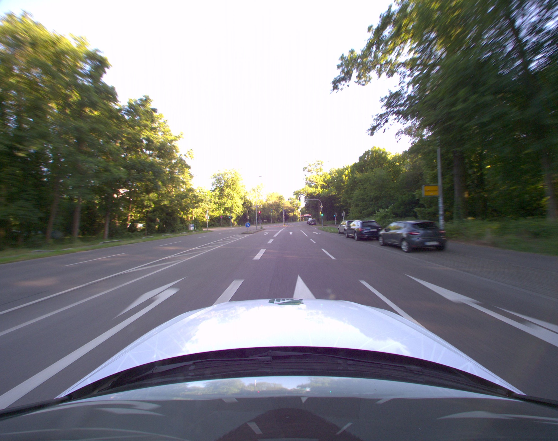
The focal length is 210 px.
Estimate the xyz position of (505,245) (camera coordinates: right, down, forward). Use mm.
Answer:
(9695, 1132, 9079)

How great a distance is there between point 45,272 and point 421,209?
864 inches

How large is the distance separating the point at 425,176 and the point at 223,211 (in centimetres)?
4795

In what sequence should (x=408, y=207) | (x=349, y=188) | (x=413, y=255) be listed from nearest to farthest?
(x=413, y=255)
(x=408, y=207)
(x=349, y=188)

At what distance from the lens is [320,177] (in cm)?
5304

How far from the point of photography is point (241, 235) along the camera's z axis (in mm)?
22756

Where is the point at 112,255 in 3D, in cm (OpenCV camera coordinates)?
(-813, 172, 994)

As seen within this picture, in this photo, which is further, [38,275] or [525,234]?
[525,234]

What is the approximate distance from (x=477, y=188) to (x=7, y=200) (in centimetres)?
3082

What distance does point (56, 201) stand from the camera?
17.6 metres

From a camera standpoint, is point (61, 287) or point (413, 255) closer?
point (61, 287)

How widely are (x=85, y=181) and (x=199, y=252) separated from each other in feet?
32.9

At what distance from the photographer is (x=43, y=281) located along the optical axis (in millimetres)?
5505

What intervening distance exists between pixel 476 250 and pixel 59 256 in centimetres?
1935

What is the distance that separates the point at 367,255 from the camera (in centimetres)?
885

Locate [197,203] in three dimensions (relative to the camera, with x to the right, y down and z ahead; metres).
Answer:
(-13.18, -2.37, 32.34)

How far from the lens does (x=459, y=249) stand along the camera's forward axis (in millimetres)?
9435

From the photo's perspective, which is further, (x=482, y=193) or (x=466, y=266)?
(x=482, y=193)

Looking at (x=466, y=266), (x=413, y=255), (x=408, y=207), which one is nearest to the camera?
(x=466, y=266)

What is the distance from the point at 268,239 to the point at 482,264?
1310 cm

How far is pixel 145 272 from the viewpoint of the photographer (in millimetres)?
6399

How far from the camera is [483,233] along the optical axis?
436 inches

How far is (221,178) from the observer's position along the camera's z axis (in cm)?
5288
